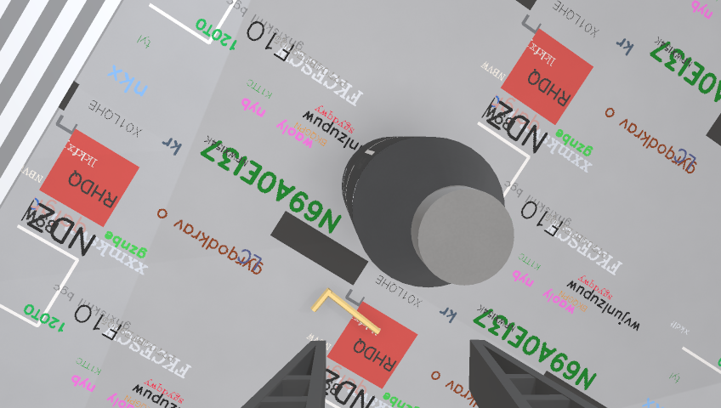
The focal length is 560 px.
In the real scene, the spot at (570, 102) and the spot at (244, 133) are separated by 20.4cm, point to point.
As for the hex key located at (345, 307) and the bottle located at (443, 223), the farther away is the hex key.
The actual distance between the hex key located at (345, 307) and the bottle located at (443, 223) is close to 19.6cm.
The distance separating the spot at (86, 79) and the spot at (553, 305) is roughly 32.2cm.
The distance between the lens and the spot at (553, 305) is 36.9cm.
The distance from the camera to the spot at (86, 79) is 33.0cm.
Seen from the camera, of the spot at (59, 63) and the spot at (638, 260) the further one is the spot at (59, 63).
